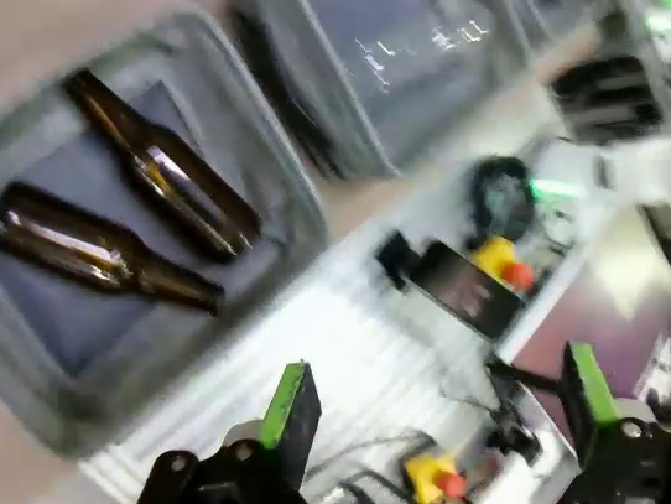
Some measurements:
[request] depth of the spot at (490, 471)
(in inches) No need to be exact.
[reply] Maybe 31 inches.
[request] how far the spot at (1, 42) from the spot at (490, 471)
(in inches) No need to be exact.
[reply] It comes to 39 inches.
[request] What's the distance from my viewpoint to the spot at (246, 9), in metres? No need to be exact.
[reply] Roughly 0.35 metres.
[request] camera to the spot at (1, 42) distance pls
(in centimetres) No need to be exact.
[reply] Maybe 27 centimetres.
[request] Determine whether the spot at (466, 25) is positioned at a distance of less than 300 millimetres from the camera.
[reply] no
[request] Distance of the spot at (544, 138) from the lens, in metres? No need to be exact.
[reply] Estimated at 0.83 metres.
